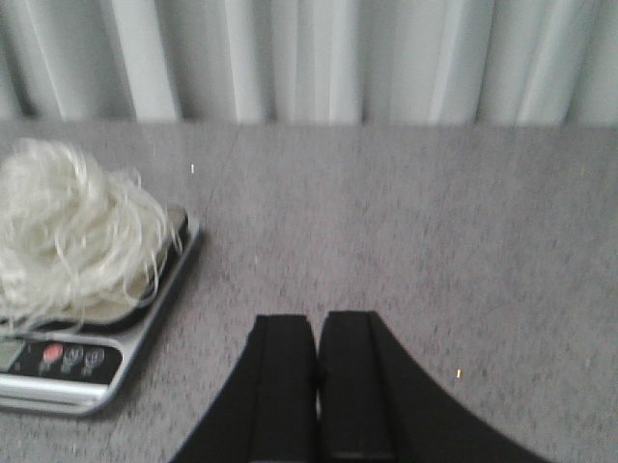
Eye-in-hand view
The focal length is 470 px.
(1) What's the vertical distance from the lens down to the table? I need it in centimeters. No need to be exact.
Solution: 29 cm
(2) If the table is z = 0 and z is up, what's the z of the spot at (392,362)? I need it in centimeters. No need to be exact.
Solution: 22 cm
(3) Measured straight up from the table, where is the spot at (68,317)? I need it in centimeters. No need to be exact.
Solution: 4 cm
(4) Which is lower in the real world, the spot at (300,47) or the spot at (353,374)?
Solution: The spot at (300,47)
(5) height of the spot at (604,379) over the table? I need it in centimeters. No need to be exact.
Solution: 0 cm
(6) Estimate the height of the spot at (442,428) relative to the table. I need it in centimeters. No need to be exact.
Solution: 22 cm
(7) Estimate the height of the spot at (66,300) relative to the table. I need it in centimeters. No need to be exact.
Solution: 5 cm
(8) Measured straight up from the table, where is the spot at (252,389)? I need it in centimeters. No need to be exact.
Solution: 22 cm
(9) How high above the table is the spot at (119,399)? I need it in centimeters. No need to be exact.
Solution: 0 cm
